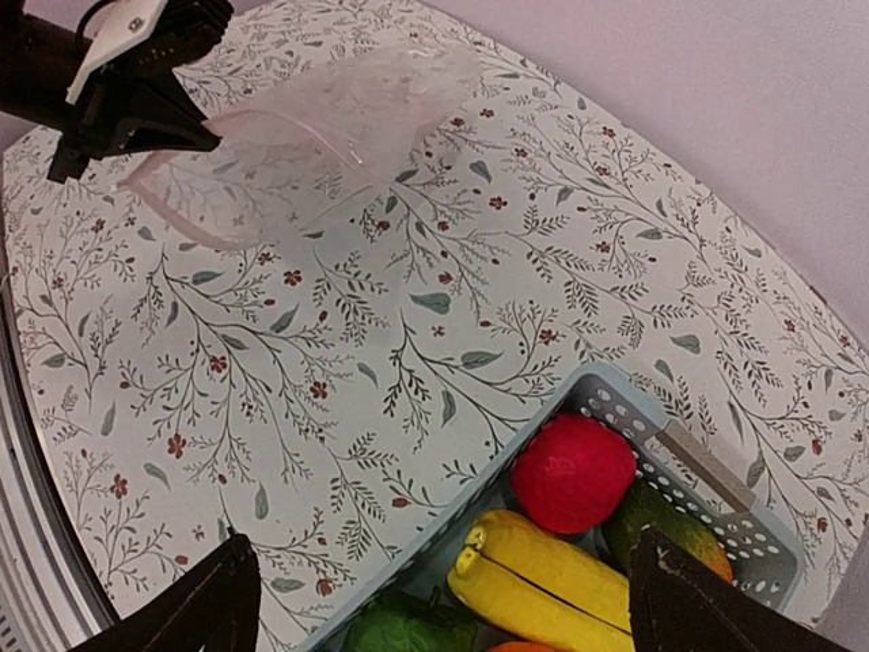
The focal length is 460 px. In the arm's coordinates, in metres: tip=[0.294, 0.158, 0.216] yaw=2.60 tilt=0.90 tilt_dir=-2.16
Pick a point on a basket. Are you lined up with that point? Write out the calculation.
Basket: pixel (765, 553)
Spot straight below the gripper: (428, 547)
Offset right in the image: about 0.221 m
Offset up in the image: about -0.036 m
Image right, in the arm's axes = (cos(yaw), sin(yaw)) = (cos(2.60), sin(2.60)) = (-0.857, 0.516)
Image up, in the arm's axes = (-sin(yaw), cos(yaw)) = (-0.516, -0.857)
Move = offset right * image right + offset up * image up = 0.221 * (-0.857, 0.516) + (-0.036) * (-0.516, -0.857) = (-0.171, 0.145) m
New position = tip + move = (0.294, 0.158) + (-0.171, 0.145) = (0.123, 0.303) m
Distance to move = sqrt((-0.171)^2 + 0.145^2) = 0.224 m
Lined up (within 0.02 m)? 0.224 >= 0.02, so no
